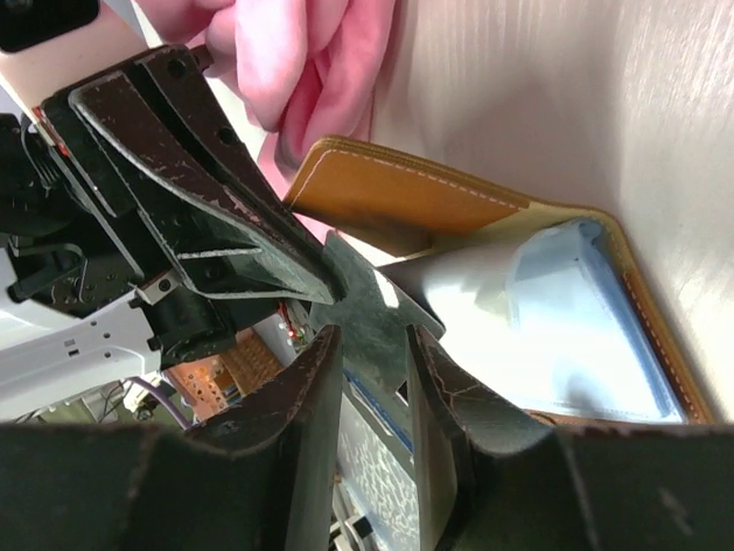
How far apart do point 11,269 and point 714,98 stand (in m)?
0.362

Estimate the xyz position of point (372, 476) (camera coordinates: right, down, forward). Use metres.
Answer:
(0.007, 0.238, 0.594)

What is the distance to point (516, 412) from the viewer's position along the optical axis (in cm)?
8.3

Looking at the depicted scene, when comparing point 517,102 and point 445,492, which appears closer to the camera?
point 445,492

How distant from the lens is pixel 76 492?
0.032 m

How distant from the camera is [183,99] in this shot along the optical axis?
0.207m

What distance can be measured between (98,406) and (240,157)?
2.664ft

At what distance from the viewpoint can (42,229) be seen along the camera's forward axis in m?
0.269

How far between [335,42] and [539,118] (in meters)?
0.088

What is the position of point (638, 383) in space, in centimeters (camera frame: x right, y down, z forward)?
(8.2, 3.2, 14.9)

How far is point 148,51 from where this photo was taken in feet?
0.698

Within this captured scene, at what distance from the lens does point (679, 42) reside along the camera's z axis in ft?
0.351

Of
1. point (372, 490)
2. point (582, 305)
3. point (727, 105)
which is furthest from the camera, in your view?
point (372, 490)

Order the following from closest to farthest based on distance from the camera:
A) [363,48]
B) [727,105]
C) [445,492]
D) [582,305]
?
1. [445,492]
2. [727,105]
3. [582,305]
4. [363,48]

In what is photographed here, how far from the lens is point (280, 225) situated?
0.668 feet

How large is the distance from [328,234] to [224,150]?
5.9 centimetres

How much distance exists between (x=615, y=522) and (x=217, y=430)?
57mm

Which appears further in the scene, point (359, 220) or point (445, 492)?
point (359, 220)

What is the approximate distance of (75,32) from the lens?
201mm

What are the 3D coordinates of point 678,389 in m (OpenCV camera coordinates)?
(0.090, 0.033, 0.143)

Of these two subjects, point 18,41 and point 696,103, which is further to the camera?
point 18,41

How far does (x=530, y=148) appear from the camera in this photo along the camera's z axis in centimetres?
15.9

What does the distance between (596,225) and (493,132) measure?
49 mm
